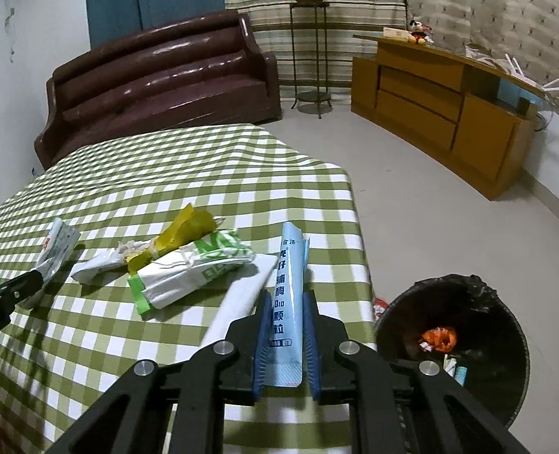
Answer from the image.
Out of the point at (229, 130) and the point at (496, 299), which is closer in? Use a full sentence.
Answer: When the point at (229, 130) and the point at (496, 299) are compared by distance to the camera, the closer is the point at (496, 299).
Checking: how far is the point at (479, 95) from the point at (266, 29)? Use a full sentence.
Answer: The point at (479, 95) and the point at (266, 29) are 1.71 m apart.
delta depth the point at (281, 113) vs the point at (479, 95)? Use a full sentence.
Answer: The depth of the point at (281, 113) exceeds that of the point at (479, 95) by 1.03 m.
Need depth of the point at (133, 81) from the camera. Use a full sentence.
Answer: In this image, the depth of the point at (133, 81) is roughly 1.59 m.
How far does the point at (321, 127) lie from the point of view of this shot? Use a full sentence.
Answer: From where the picture was taken, the point at (321, 127) is about 1.68 m away.
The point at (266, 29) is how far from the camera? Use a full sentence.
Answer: In this image, the depth of the point at (266, 29) is roughly 1.72 m.
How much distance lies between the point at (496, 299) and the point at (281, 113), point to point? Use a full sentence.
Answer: The real-world distance between the point at (496, 299) and the point at (281, 113) is approximately 1.98 m.
